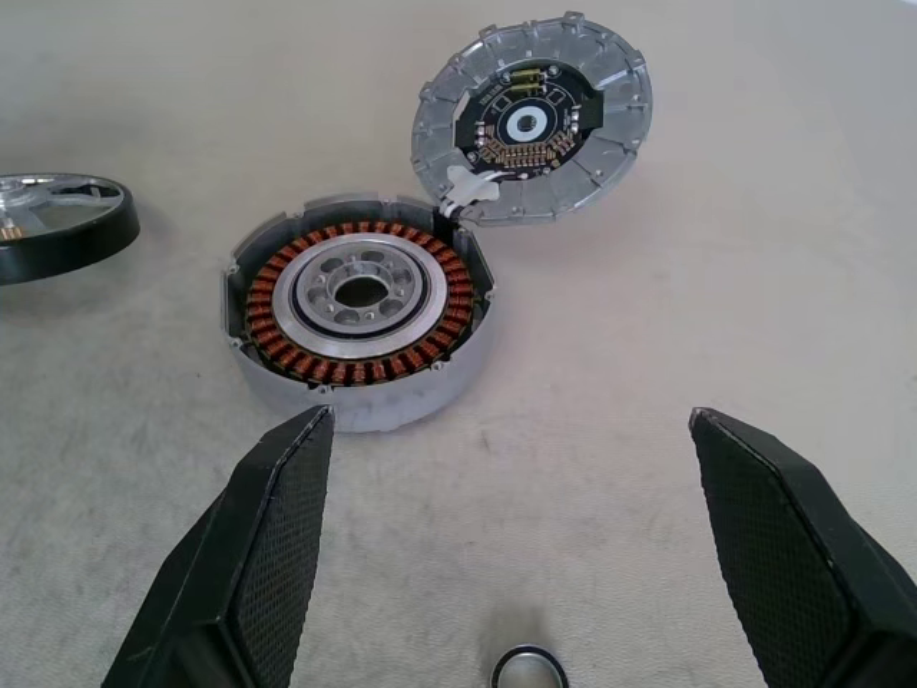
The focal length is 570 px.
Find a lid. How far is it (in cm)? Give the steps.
Position in the image: (533, 121)
Endpoints: (413, 142), (651, 100)
Size in the image = √((651 - 413)² + (142 - 100)²) = 242 px
True size ≈ 9.0 cm
Depth = focal length · true size / size in the image = 570 · 9.0 / 242 = 21.2 cm
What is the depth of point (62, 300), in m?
0.21
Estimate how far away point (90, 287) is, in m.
0.22
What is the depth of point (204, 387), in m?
0.19
